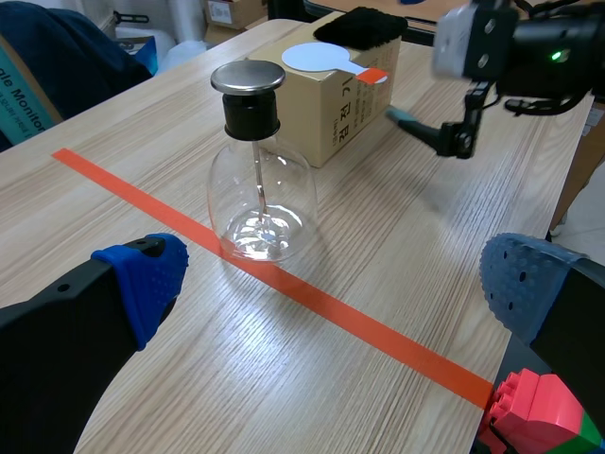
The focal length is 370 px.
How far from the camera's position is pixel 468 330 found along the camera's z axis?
0.28 metres

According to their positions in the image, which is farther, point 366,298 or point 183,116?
point 183,116

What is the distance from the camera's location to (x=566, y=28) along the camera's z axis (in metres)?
0.23

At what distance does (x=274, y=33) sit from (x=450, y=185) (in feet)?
1.64

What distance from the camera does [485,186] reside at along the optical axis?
0.39m

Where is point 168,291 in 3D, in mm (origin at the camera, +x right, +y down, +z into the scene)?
(-38, 16, 103)

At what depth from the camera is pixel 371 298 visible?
0.997ft

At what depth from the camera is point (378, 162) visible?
0.42 metres

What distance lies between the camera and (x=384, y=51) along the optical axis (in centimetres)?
42.4

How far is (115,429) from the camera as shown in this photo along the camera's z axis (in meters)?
0.24

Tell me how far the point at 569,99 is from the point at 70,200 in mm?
461

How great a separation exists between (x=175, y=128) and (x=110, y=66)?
25.0cm

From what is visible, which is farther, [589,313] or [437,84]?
[437,84]

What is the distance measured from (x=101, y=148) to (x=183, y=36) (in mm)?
1945

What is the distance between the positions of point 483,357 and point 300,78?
289mm

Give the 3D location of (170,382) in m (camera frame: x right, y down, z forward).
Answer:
(-0.096, 0.105, 0.263)

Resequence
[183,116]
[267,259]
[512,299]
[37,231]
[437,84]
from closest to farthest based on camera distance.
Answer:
[512,299] → [267,259] → [37,231] → [183,116] → [437,84]

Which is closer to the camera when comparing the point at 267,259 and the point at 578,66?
the point at 578,66

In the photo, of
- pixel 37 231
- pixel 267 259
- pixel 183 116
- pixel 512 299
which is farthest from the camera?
pixel 183 116

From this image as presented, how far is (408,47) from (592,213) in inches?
37.61

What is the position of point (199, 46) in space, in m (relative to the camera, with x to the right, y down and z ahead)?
(-0.571, -1.016, 1.992)

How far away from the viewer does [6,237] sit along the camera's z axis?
0.36 m

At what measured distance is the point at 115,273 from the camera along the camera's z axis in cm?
8.4
